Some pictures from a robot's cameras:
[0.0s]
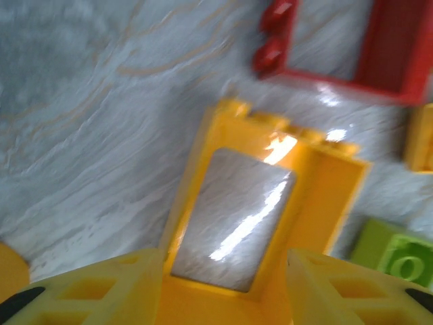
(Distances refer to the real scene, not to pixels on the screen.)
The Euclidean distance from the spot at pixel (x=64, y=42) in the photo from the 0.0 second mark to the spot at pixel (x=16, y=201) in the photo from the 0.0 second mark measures 2.9 inches.
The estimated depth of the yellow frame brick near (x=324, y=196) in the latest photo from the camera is 4.6 inches.
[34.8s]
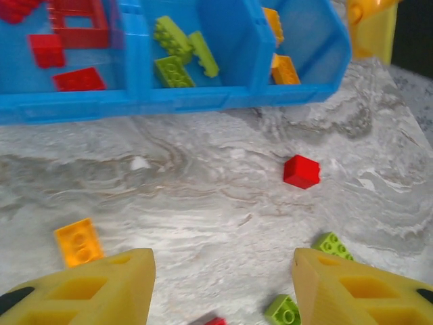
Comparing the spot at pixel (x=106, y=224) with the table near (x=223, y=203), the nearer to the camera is the spot at pixel (x=106, y=224).
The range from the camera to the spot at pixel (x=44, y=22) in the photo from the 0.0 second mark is 4.2 inches.
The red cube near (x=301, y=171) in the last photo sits 14.0 inches from the camera.
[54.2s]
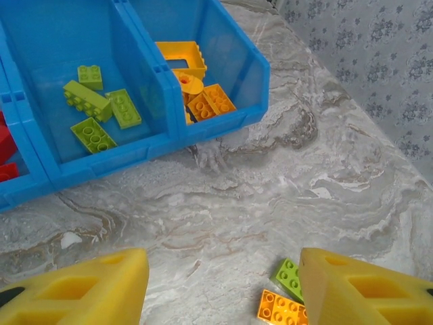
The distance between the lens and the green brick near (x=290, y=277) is 12.9 inches.
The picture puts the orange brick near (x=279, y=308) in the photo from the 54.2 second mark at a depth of 12.1 inches.
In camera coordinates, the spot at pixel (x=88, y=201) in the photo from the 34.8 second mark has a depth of 11.1 inches.
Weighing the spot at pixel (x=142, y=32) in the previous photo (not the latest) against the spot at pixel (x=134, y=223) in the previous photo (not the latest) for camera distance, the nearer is the spot at pixel (x=142, y=32) in the previous photo (not the latest).
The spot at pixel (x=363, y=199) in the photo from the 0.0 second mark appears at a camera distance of 5.5 inches.
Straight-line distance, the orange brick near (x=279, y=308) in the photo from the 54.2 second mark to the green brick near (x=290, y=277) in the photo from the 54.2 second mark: 1.5 inches.
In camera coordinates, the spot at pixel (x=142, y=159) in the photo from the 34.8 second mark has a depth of 12.6 inches.
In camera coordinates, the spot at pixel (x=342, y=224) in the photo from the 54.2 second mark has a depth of 16.1 inches.
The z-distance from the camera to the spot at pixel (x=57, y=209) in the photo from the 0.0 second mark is 4.9 inches.
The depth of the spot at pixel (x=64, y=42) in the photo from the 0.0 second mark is 4.3 inches.
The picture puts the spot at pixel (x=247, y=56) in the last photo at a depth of 15.4 inches.
